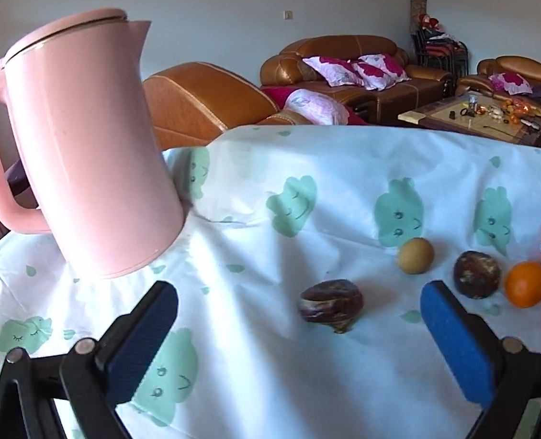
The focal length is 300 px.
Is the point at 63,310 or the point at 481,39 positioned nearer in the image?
the point at 63,310

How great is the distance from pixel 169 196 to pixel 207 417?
7.97 inches

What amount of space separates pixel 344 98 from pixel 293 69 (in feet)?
2.067

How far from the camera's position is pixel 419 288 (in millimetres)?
186

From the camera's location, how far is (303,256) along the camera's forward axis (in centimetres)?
22.2

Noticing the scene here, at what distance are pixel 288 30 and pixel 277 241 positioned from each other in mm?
2793

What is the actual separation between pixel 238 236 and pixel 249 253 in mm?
28

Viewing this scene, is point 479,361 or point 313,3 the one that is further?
point 313,3

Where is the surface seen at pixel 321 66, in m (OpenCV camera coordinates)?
(0.402, -1.245, 2.131)

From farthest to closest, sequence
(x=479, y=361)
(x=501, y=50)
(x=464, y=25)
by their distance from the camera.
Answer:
(x=464, y=25) > (x=501, y=50) > (x=479, y=361)

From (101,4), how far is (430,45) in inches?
148.95

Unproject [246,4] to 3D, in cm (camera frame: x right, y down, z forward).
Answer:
(-25.3, -182.4, 201.0)

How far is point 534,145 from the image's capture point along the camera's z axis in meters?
1.063

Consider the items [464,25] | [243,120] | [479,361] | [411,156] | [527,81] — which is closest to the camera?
[479,361]

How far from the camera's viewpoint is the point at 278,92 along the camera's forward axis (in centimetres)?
132.8

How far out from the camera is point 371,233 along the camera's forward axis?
236mm

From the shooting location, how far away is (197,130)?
108.8 cm

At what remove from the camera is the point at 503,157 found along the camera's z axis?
0.674 feet

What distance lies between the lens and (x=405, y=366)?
0.465 feet

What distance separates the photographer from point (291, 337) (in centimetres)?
16.7

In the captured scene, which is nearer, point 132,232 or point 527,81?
point 132,232

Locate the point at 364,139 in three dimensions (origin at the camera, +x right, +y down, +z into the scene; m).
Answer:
(0.087, -0.075, 0.256)

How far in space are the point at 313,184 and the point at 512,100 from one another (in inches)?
91.35
